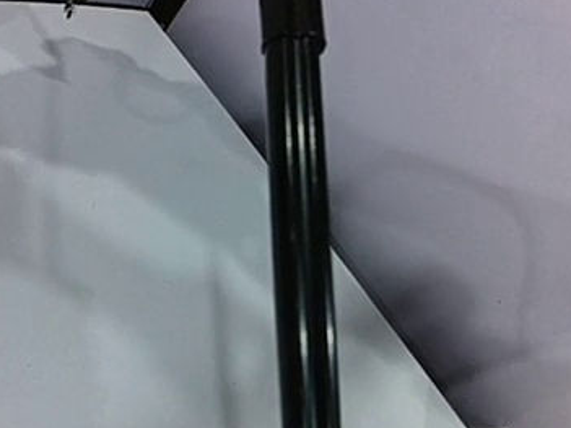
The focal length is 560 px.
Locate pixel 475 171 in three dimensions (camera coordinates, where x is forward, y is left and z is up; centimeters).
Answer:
(55.9, -19.7, 4.7)

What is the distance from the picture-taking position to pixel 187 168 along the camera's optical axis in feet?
1.80

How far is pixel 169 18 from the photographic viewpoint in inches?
28.83

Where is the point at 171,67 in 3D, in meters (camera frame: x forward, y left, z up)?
(0.658, 0.138, 0.180)

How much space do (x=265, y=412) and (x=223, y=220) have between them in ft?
0.64

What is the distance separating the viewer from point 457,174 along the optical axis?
570 mm

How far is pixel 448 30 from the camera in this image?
542mm

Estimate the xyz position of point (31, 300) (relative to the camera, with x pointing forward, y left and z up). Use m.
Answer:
(0.348, 0.172, -0.055)

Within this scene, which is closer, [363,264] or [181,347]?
[181,347]

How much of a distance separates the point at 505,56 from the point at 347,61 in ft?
0.58

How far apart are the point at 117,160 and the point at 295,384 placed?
1.503 feet

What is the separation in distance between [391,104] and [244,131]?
19.7 centimetres

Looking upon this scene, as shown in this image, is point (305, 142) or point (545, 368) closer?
point (305, 142)

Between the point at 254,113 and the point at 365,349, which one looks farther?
the point at 254,113

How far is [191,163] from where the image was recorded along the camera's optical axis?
1.822 ft

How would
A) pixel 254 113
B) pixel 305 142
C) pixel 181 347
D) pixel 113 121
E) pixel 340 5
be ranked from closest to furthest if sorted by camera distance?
pixel 305 142
pixel 181 347
pixel 113 121
pixel 340 5
pixel 254 113

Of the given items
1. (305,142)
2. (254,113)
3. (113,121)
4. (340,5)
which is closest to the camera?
(305,142)

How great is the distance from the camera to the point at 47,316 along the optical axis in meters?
0.35

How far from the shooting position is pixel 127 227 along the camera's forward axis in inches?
17.61

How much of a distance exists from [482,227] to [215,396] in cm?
33.7

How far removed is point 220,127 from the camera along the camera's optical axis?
2.088 ft

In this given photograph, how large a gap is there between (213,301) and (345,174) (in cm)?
25.9

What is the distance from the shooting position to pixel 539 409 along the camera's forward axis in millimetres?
562
